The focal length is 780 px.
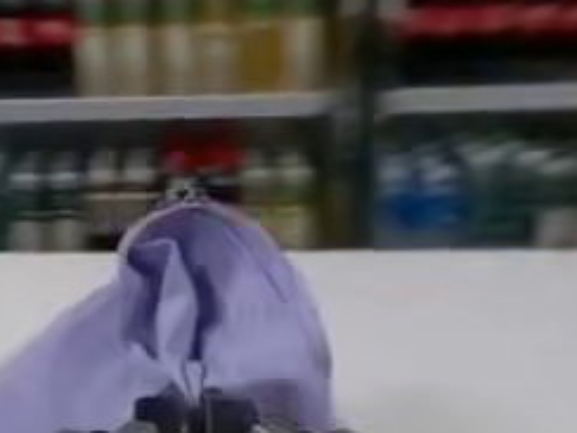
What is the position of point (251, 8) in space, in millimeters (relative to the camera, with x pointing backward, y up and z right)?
(-1376, 363, -69)

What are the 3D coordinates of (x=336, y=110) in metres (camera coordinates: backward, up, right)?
(-1.372, 0.182, 0.076)

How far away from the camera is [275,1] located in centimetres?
137.6

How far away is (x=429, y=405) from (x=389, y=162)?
108.9 centimetres

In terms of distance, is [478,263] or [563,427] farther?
[478,263]

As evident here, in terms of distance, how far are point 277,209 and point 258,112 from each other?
0.197 meters

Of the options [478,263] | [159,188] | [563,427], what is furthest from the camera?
[159,188]

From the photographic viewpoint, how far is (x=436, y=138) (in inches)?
65.28

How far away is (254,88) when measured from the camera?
4.613 ft

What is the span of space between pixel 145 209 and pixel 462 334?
3.130 ft

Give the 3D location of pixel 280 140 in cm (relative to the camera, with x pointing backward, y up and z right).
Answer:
(-162.5, 15.5, -2.4)

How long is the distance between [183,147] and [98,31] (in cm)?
27.8

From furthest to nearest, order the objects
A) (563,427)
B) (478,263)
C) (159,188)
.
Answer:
(159,188)
(478,263)
(563,427)

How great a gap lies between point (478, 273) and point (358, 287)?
10.0 centimetres

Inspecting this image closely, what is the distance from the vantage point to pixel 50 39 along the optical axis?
131.6 centimetres

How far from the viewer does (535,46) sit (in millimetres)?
1472

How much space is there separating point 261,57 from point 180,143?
0.777 ft

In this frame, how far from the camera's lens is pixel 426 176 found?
1519 mm

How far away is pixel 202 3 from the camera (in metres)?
1.357

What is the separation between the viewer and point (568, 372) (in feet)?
1.727

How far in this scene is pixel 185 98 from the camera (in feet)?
4.465
